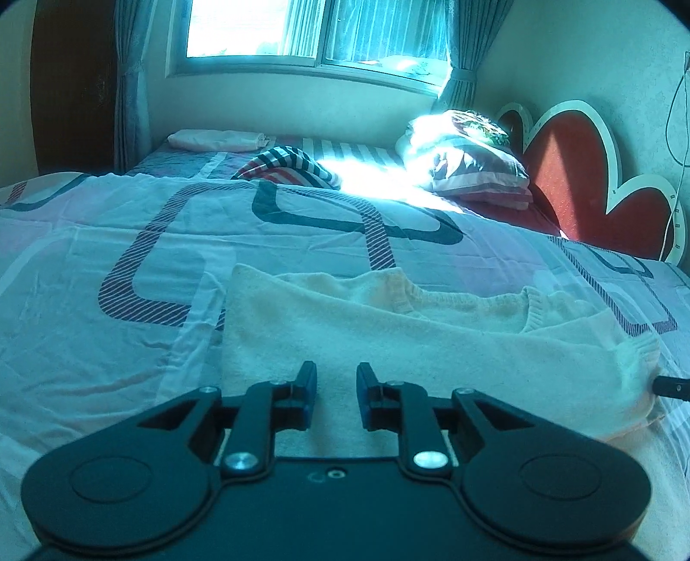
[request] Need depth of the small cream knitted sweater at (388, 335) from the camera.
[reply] 21 cm
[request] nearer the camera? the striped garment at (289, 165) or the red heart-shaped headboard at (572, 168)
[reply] The striped garment
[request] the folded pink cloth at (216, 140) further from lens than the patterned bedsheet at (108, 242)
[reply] Yes
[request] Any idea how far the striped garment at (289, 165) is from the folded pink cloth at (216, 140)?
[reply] 85 cm
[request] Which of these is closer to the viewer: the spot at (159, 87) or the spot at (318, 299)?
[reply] The spot at (318, 299)
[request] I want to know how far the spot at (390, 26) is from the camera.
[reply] 141 cm
